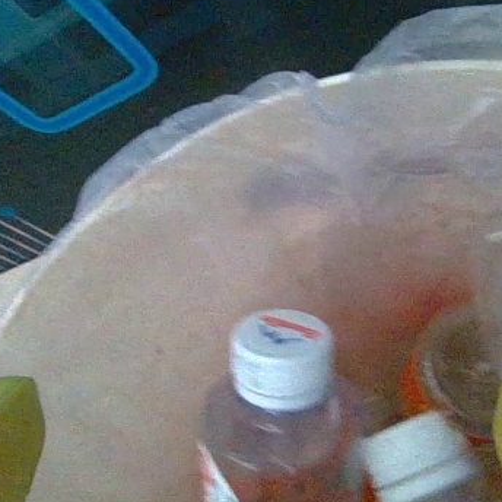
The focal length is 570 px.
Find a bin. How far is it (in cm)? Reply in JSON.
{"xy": [229, 216], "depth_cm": 20.2}
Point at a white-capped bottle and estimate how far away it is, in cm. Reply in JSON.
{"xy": [279, 365], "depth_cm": 17.0}
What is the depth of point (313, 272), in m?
0.24
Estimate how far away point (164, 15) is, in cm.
40.5
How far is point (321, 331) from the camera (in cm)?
18.3
